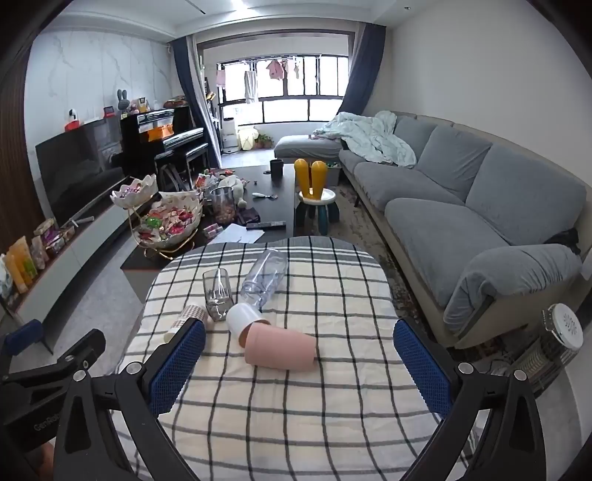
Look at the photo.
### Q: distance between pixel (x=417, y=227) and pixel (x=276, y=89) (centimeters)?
About 434.5 centimetres, straight-line.

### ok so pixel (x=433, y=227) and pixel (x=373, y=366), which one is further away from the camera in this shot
Pixel (x=433, y=227) is the more distant one.

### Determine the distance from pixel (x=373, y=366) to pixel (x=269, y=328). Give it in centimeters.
18.9 centimetres or so.

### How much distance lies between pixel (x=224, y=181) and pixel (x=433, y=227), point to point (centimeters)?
Looks like 102.6 centimetres.

